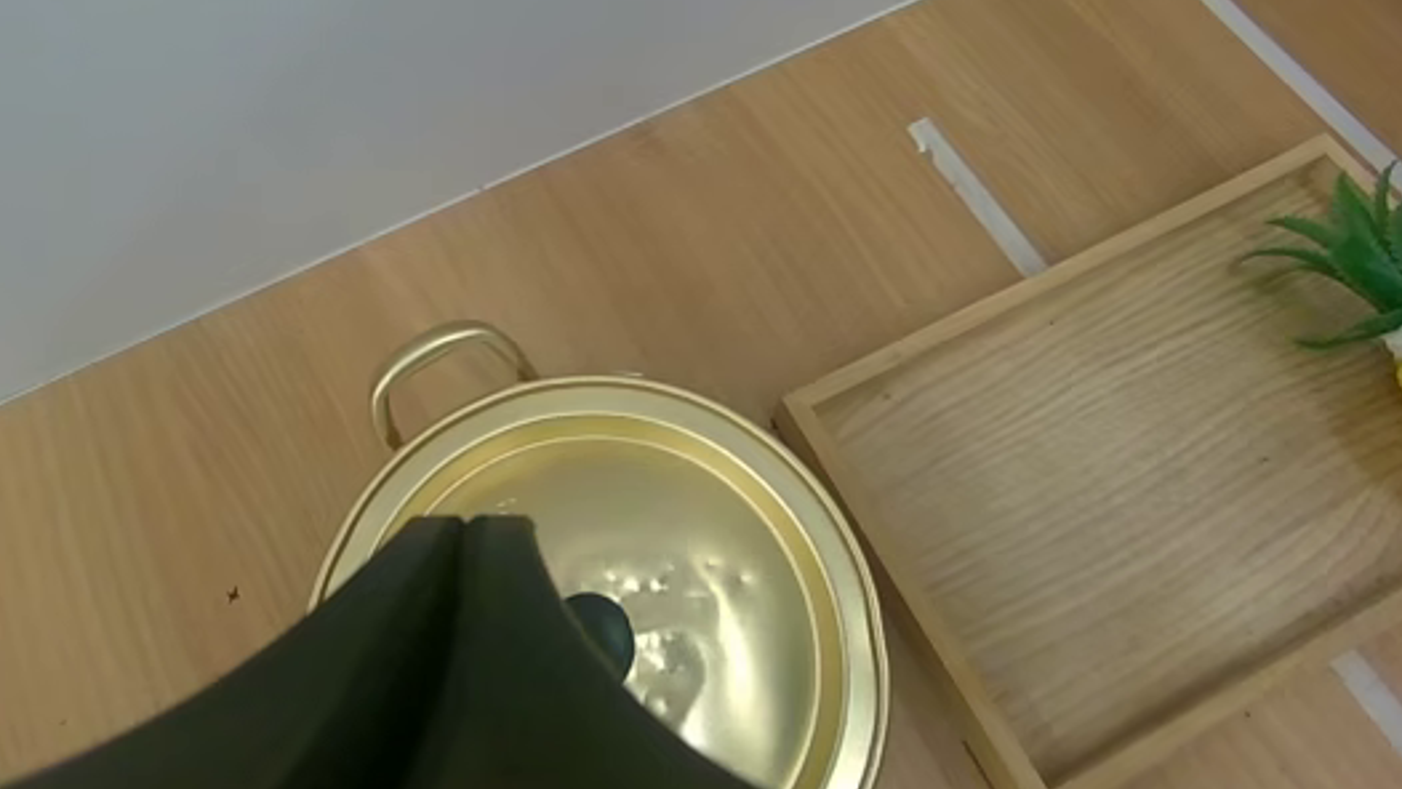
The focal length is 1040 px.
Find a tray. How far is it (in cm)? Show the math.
Position in the image: (1131, 505)
Edge pixels: (1057, 268), (1266, 687)
Size in the image = sqrt((1266 - 1057)**2 + (687 - 268)**2) = 468 px
Real size ~ 15.9 cm
Distance from the camera = focal length * real size / size in the image = 1040 * 15.9 / 468 = 35.3 cm
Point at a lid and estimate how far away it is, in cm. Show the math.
Position in the image: (670, 510)
Edge pixels: (389, 443), (884, 675)
Size in the image = sqrt((884 - 389)**2 + (675 - 443)**2) = 547 px
Real size ~ 16.4 cm
Distance from the camera = focal length * real size / size in the image = 1040 * 16.4 / 547 = 31.2 cm
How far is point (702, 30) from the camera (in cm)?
43.1
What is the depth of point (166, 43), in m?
0.301
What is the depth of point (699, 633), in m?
0.301
